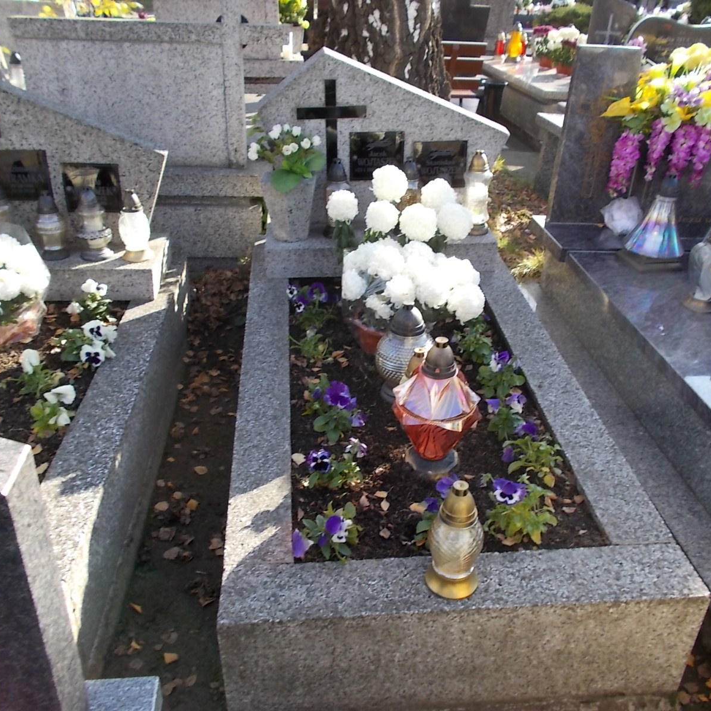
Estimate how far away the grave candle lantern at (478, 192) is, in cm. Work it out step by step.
Edge pixels: (481, 149), (472, 235)
Actual span: about 31.3 cm
Apparent span = sqrt((481 - 472)^2 + (235 - 149)^2) = 86 px
Focal length: about 710 px
Depth = focal length * actual span / apparent span = 710 * 31.3 / 86 = 258.4 cm
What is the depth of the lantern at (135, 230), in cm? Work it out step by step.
Edge pixels: (131, 190), (137, 262)
Actual span: about 24.6 cm
Apparent span = sqrt((137 - 131)^2 + (262 - 190)^2) = 72 px
Depth = focal length * actual span / apparent span = 710 * 24.6 / 72 = 242.6 cm
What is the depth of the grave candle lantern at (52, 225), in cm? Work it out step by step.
Edge pixels: (46, 191), (54, 260)
Actual span: about 23.7 cm
Apparent span = sqrt((54 - 46)^2 + (260 - 191)^2) = 69 px
Depth = focal length * actual span / apparent span = 710 * 23.7 / 69 = 243.9 cm
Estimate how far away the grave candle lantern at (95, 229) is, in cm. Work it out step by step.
Edge pixels: (86, 187), (99, 261)
Actual span: about 26.6 cm
Apparent span = sqrt((99 - 86)^2 + (261 - 187)^2) = 75 px
Depth = focal length * actual span / apparent span = 710 * 26.6 / 75 = 251.8 cm
